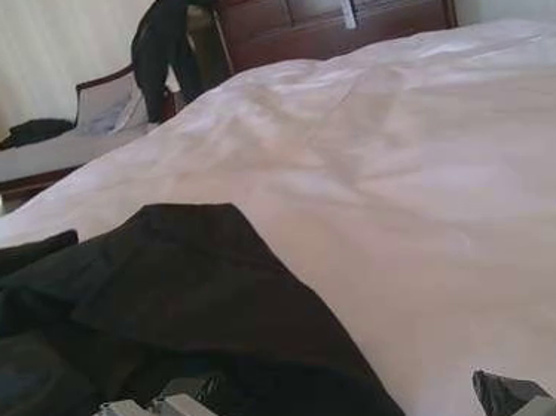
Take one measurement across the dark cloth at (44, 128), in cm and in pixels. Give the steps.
Real size ≈ 43.4 cm
Edges: (5, 138), (72, 122)
Apparent size = √((72 − 5)² + (138 − 122)²) = 69 px
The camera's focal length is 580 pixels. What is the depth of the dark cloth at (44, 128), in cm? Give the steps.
Distance = focal length × real size / apparent size = 580 × 43.4 / 69 = 364.8 cm
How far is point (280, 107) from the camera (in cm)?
95.8
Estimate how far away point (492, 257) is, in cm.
33.4
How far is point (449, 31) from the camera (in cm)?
128.4
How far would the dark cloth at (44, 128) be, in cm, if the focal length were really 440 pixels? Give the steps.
Distance = focal length × real size / apparent size = 440 × 43.4 / 69 = 276.8 cm
